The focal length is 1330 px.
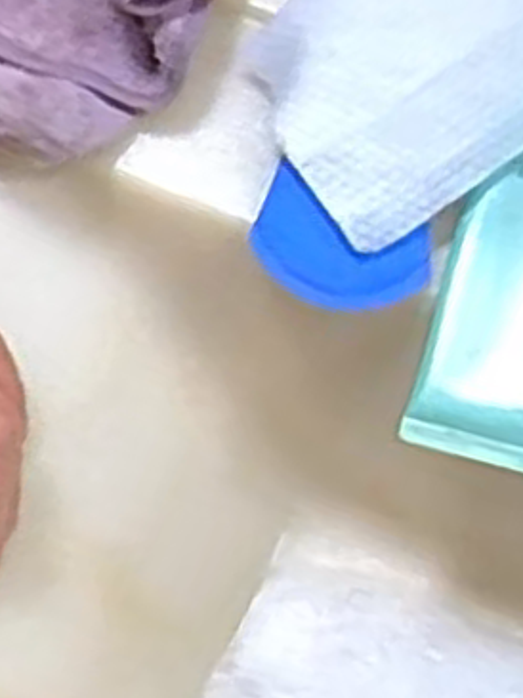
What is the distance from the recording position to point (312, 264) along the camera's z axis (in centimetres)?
44.1

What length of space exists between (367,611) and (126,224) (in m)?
0.186

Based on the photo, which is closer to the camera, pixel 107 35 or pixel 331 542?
pixel 107 35

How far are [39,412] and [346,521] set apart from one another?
14.0cm

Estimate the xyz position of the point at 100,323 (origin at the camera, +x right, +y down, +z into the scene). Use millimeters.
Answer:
(-58, -10, 483)

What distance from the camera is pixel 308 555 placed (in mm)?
549

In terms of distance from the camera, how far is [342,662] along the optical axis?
53.7 cm

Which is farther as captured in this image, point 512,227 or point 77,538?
point 77,538

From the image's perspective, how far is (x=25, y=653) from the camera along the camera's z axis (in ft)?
1.574

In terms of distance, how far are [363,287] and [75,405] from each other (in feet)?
0.383

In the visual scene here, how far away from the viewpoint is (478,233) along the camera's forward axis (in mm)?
440

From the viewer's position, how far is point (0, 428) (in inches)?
16.92

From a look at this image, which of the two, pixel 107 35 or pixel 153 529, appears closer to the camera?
pixel 107 35

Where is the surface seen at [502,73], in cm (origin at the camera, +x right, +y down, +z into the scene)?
(7.9, -9.0, 42.7)

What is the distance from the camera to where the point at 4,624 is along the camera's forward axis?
47.3 centimetres

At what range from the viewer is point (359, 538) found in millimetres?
549

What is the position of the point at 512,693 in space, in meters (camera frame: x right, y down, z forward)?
(0.096, 0.130, 0.530)

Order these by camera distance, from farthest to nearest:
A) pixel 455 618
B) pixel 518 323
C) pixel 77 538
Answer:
pixel 455 618 > pixel 77 538 > pixel 518 323

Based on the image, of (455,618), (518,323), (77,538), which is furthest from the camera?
(455,618)

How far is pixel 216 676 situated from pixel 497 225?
21.0 cm

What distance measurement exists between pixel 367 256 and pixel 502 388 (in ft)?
0.201

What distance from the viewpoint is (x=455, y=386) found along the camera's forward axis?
44.1cm

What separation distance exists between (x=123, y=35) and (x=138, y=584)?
203 millimetres
